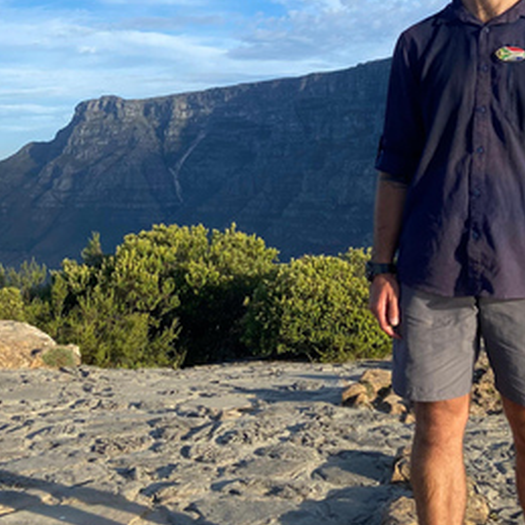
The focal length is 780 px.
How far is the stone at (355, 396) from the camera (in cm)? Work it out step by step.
Edge pixels: (341, 396), (374, 396)
True size ≈ 24.5 cm
Size in pixels = 374 - 341 = 33 px
Depth = focal length * true size / size in pixels = 780 * 24.5 / 33 = 579.1 cm
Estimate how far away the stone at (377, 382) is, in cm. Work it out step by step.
Edge pixels: (358, 381), (392, 381)
True size ≈ 25.3 cm
Size in pixels = 392 - 358 = 34 px
Depth = focal length * true size / size in pixels = 780 * 25.3 / 34 = 580.4 cm
